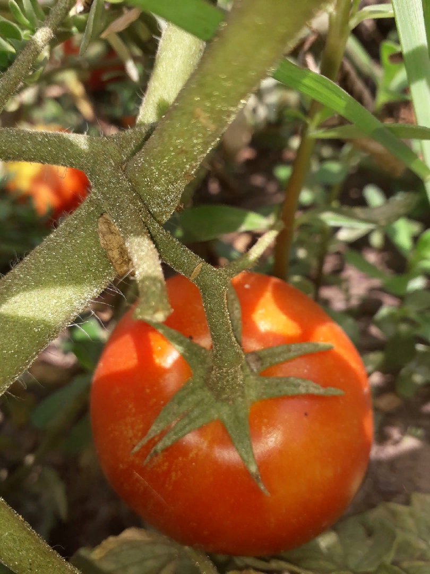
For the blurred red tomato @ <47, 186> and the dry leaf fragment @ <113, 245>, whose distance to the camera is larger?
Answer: blurred red tomato
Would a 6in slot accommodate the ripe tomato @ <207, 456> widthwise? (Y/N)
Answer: Y
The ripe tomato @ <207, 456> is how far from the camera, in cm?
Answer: 19.0
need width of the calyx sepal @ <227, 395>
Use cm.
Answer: 5.1
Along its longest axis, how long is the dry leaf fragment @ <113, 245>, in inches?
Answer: 0.5
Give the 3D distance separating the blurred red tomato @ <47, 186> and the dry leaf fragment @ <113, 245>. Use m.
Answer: 0.152
